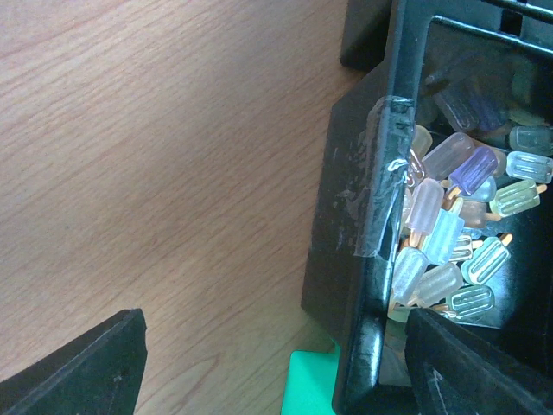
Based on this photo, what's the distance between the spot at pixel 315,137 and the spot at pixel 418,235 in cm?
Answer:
Best guess: 6.9 centimeters.
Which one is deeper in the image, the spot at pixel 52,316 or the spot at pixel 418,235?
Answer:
The spot at pixel 418,235 is further away.
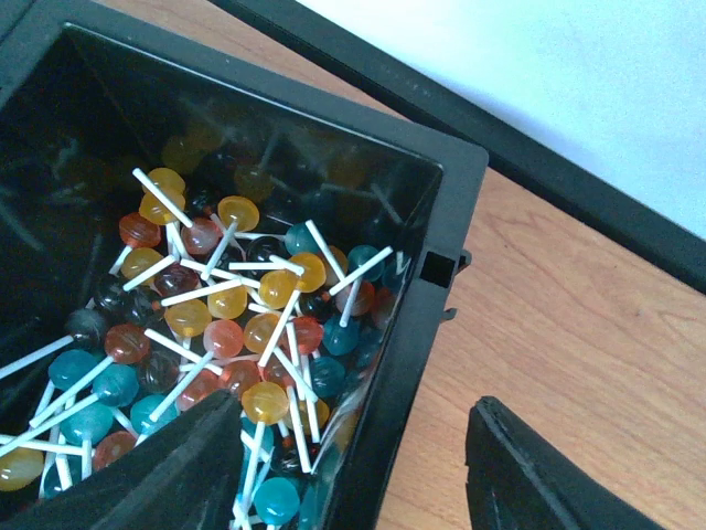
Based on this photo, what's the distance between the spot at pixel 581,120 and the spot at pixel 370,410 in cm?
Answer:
Best guess: 17.7 centimeters.
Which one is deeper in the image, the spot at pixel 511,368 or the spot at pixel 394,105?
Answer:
The spot at pixel 394,105 is further away.
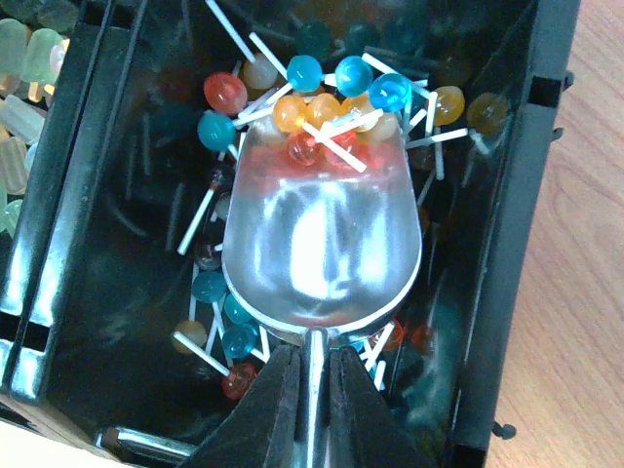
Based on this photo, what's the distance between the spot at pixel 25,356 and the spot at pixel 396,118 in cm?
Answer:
Best guess: 13.3 centimeters.
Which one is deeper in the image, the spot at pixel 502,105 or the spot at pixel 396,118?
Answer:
The spot at pixel 396,118 is further away.
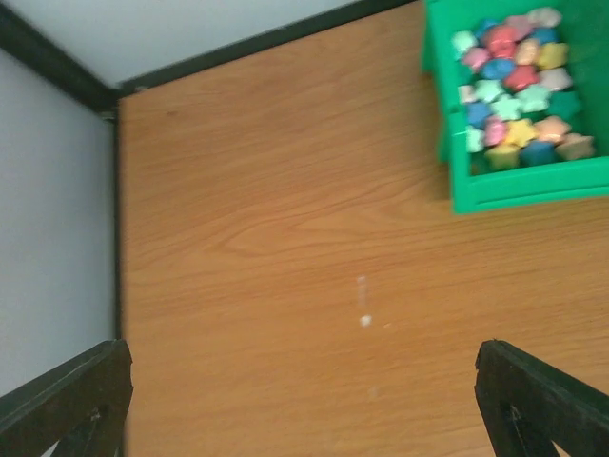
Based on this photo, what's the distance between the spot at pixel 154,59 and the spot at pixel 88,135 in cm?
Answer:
Best guess: 12.0 centimeters.
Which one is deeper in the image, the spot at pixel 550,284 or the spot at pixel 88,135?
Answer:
The spot at pixel 88,135 is further away.
